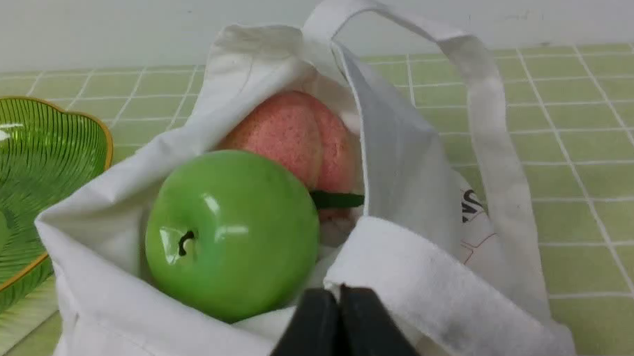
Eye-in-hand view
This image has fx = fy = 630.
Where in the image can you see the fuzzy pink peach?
(291,129)
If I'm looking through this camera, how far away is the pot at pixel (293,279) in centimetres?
No pot in this image.
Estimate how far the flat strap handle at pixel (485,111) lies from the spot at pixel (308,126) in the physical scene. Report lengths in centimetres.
Around 10.0 centimeters.
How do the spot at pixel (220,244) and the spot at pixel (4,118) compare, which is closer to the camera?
The spot at pixel (220,244).
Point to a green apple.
(232,232)
